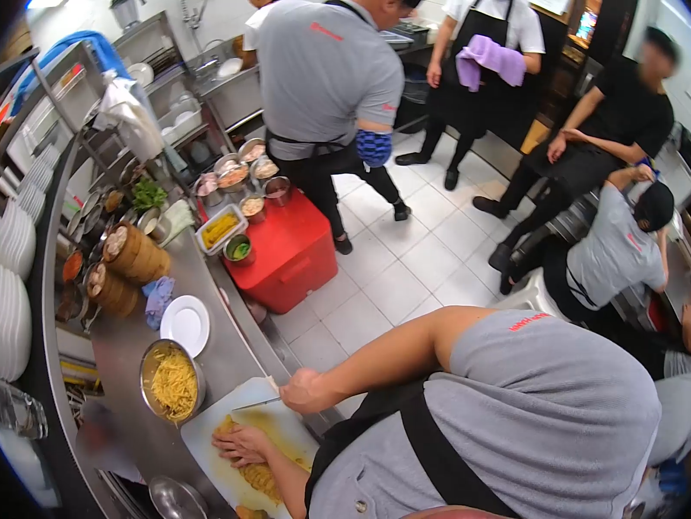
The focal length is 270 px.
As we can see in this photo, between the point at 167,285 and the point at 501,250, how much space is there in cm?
149.1

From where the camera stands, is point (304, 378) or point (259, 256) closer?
point (304, 378)

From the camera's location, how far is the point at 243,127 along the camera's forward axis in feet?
6.214

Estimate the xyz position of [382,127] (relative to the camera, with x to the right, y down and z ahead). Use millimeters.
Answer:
(97, -350, 641)

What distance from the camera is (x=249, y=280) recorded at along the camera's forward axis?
1.017 m

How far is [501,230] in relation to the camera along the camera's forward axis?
1.646 m

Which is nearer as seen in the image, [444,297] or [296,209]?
[296,209]

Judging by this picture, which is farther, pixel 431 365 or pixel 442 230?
pixel 442 230

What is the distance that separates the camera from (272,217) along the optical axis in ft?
4.001

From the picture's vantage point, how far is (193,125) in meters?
1.442

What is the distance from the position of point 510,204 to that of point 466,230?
370 mm

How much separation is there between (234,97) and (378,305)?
1887 millimetres

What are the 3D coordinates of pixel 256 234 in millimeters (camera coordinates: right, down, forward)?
(-415, -113, 1183)

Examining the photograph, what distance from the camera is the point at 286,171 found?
42.55 inches

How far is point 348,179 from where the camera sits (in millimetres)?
2020

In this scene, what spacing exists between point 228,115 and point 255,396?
194.0cm

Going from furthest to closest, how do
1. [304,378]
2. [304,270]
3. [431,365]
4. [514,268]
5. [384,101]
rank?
[514,268], [304,270], [384,101], [304,378], [431,365]

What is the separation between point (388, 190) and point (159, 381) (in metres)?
1.401

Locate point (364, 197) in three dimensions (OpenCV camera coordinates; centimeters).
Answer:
(12.9, -42.3, 178.2)

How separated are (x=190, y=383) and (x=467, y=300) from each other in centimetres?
148.0

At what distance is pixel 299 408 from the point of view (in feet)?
1.333

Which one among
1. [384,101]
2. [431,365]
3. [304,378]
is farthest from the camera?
[384,101]

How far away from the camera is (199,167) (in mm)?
2034
